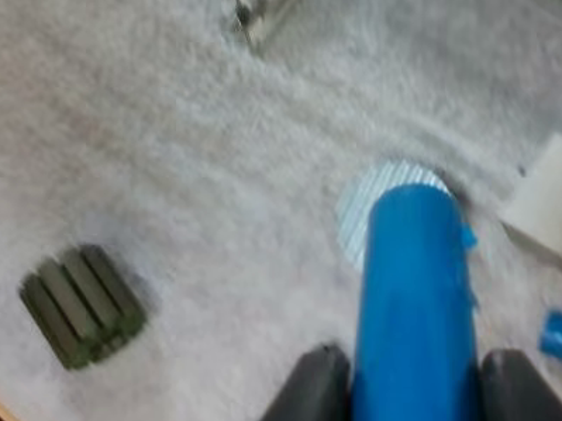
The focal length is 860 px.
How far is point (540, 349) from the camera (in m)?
0.330
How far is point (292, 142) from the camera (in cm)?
39.0
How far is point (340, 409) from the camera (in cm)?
9.8
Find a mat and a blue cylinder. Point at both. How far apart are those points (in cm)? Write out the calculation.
Mat: at (188, 127), depth ≈ 40.8 cm
Blue cylinder: at (410, 338), depth ≈ 10.6 cm
Difference in the image plane ≈ 9.9 cm
Depth difference = 40.8 − 10.6 = 30.2 cm
Straight-line distance = √(difference in the image plane² + depth difference²) = √(9.9² + 30.2²) = 31.8 cm
